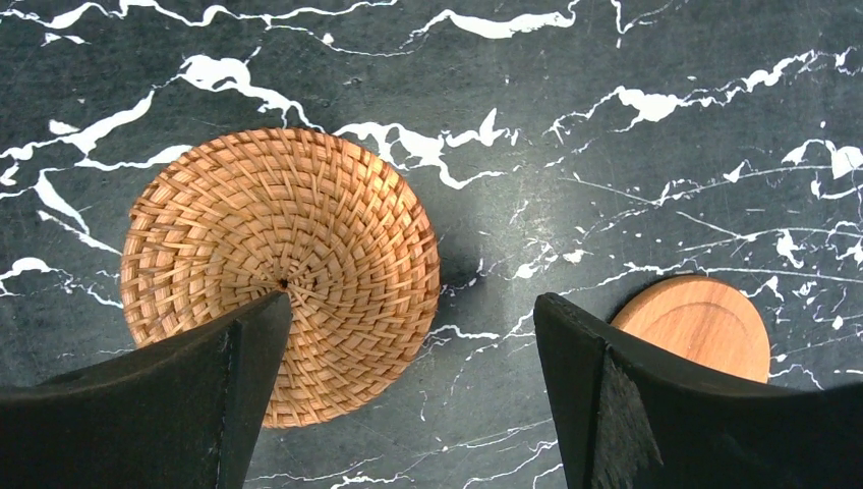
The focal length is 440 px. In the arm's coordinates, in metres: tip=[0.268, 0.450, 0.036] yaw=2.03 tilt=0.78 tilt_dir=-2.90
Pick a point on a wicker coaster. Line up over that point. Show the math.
Wicker coaster: at (277, 211)
Spot straight below the gripper: (405, 295)
Offset right in the image ≈ -0.043 m
Offset up in the image ≈ 0.031 m
Image right, in the arm's axes = (cos(yaw), sin(yaw)) = (cos(2.03), sin(2.03)) = (-0.443, 0.896)
Image up, in the arm's axes = (-sin(yaw), cos(yaw)) = (-0.896, -0.443)
Move = offset right × image right + offset up × image up = -0.043 × (-0.443, 0.896) + 0.031 × (-0.896, -0.443) = (-0.009, -0.052) m
New position = tip + move = (0.268, 0.450) + (-0.009, -0.052) = (0.259, 0.398) m
Length of the move = √((-0.009)² + (-0.052)²) = 0.053 m
Already lined up (within 0.02 m)? 0.053 ≥ 0.02, so no
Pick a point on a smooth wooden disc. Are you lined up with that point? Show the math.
Smooth wooden disc: at (690, 315)
Spot straight below the gripper: (405, 295)
Offset right in the image ≈ 0.125 m
Offset up in the image ≈ -0.017 m
Image right, in the arm's axes = (cos(yaw), sin(yaw)) = (cos(2.03), sin(2.03)) = (-0.443, 0.896)
Image up, in the arm's axes = (-sin(yaw), cos(yaw)) = (-0.896, -0.443)
Move = offset right × image right + offset up × image up = 0.125 × (-0.443, 0.896) + (-0.017) × (-0.896, -0.443) = (-0.040, 0.120) m
New position = tip + move = (0.268, 0.450) + (-0.040, 0.120) = (0.228, 0.570) m
Length of the move = √((-0.040)² + 0.120²) = 0.126 m
Lined up (within 0.02 m)? 0.126 ≥ 0.02, so no
